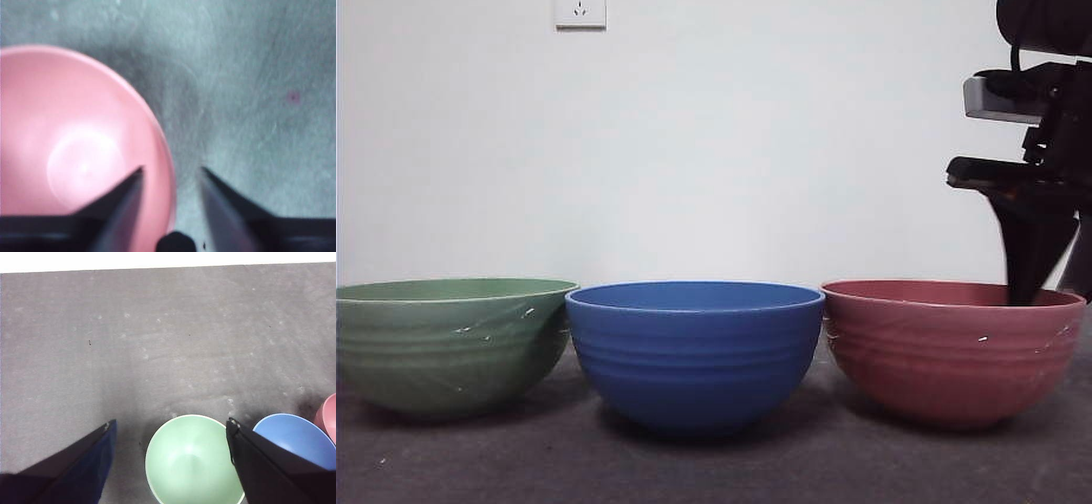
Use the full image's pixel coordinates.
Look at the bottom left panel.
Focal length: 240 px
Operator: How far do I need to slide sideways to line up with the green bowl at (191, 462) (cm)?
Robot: Right: 3.4cm.
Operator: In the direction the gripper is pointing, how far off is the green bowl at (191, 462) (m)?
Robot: Approximately 0.217m.
